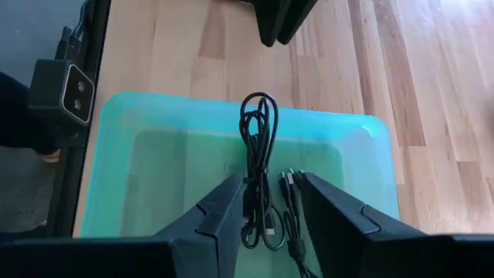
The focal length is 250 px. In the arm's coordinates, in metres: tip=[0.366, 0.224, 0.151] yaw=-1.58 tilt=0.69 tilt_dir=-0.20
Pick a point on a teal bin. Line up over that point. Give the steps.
Teal bin: at (170, 147)
Going straight down, the gripper lands at: (238, 203)
Gap right in the picture ≈ -0.072 m
Gap up in the picture ≈ 0.054 m
Picture right, in the arm's axes = (cos(yaw), sin(yaw)) = (cos(-1.58), sin(-1.58)) = (-0.009, -1.000)
Picture up, in the arm's axes = (-sin(yaw), cos(yaw)) = (1.000, -0.009)
Move = gap right * picture right + gap up * picture up = -0.072 * (-0.009, -1.000) + 0.054 * (1.000, -0.009) = (0.055, 0.072) m
New position = tip + move = (0.366, 0.224) + (0.055, 0.072) = (0.421, 0.296) m
Distance to move = sqrt(0.055^2 + 0.072^2) = 0.091 m
Lined up to begin with (within 0.02 m)? 0.091 >= 0.02, so no
